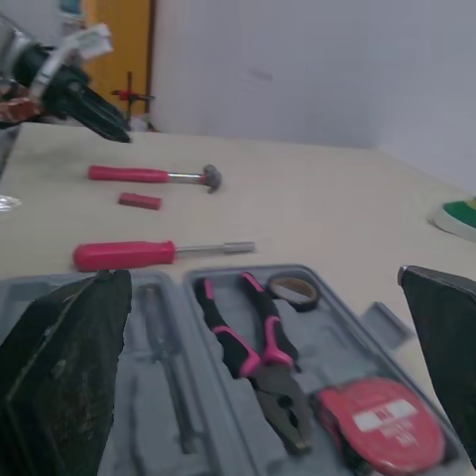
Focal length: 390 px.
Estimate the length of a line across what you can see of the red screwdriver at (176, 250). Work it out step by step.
True span ≈ 17.1 cm
Edges: (73, 258), (254, 245)
Span in pixels = √((254 - 73)² + (258 - 245)²) = 181 px
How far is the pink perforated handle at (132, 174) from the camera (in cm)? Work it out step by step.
True span ≈ 10.0 cm
Edges: (88, 172), (168, 176)
Span in pixels = √((168 - 88)² + (176 - 172)²) = 80 px
Depth = focal length · true span / span in pixels = 390 · 10.0 / 80 = 48.8 cm
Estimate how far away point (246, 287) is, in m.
0.31
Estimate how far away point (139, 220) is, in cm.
41.8
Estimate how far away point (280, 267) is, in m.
0.34
